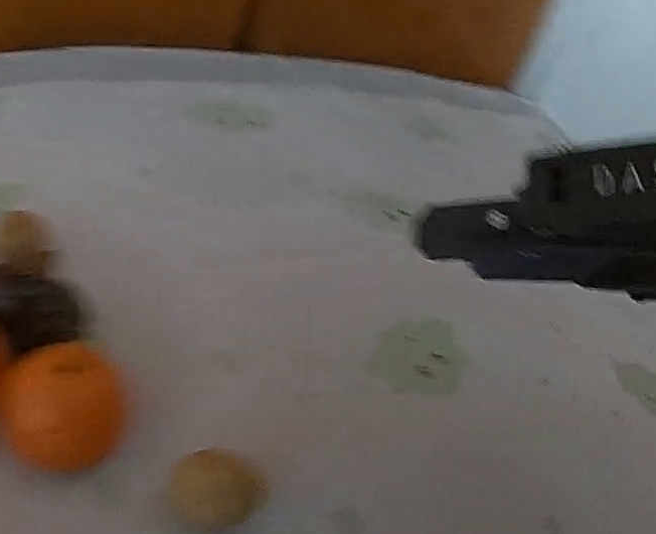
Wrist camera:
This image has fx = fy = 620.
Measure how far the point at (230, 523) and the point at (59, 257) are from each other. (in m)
About 0.144 m
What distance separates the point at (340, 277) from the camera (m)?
About 0.317 m
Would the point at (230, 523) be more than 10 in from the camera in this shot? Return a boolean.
False
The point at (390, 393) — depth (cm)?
About 26.8 cm
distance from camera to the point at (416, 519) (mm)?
About 222 mm
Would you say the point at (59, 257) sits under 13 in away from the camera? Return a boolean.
True
